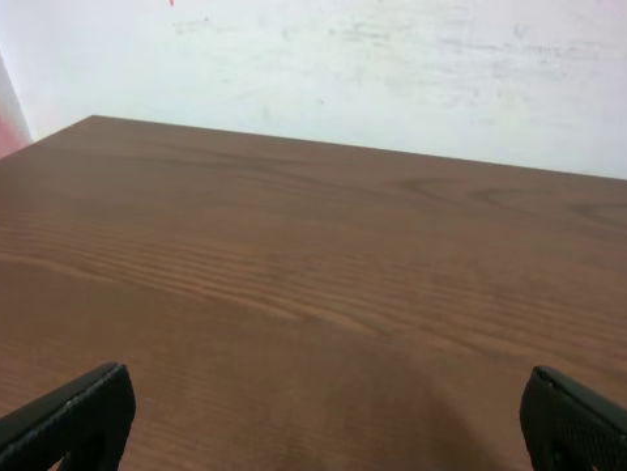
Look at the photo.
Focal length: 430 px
If I drew a straight line from the surface at (561, 93) to the white wall located at (427, 66), how long would it be (inches)?
=> 6.9
Could you estimate how far the surface at (589, 318) is from the camera (inches)?
=> 13.2
please estimate depth for the white wall located at (427, 66)
Report lengths in inches.
=> 22.6
I'd like the distance from the camera to the surface at (561, 93). Report lengths in inches.
=> 21.3
What is the Euclidean distance between the surface at (297, 323) and the surface at (517, 242) (inches)?
=> 9.7
how far is it the surface at (353, 47) to the surface at (329, 190)
Report lengths in inches.
=> 8.8
